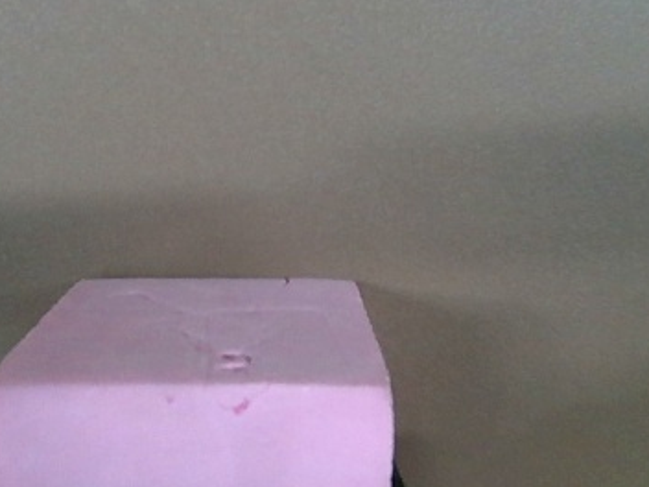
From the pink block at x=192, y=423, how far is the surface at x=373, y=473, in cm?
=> 2.9 centimetres
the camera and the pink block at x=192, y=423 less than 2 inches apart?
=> no
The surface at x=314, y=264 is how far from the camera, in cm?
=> 16.7 centimetres
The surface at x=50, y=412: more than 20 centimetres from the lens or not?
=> no
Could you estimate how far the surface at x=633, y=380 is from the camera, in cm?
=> 17.7 centimetres
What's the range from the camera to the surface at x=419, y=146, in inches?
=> 6.3 inches
